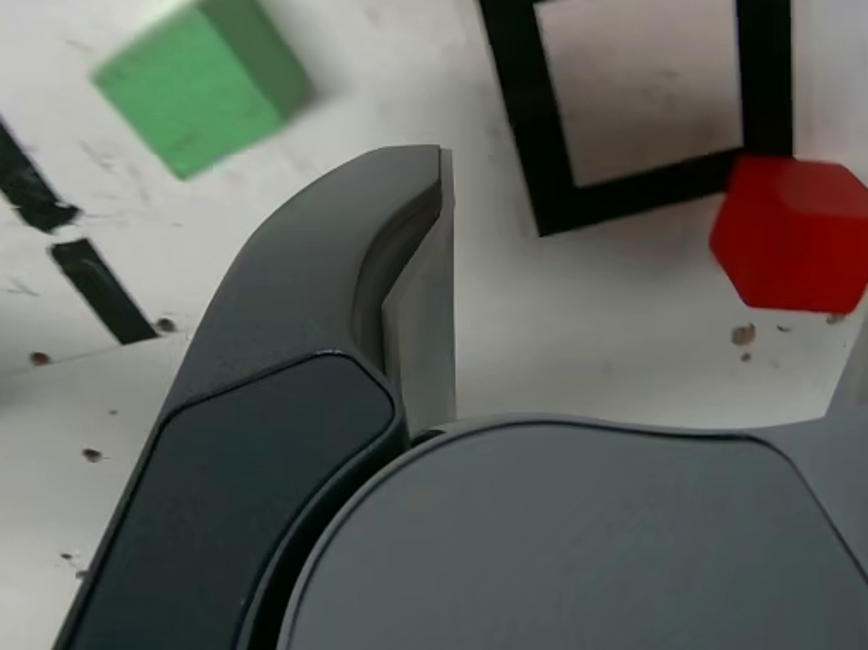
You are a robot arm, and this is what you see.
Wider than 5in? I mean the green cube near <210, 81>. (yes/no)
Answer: no
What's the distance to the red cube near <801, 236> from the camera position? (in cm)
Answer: 21.4cm
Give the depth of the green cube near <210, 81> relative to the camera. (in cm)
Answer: 18.8cm
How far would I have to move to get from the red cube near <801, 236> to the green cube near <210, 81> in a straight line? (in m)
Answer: 0.188m
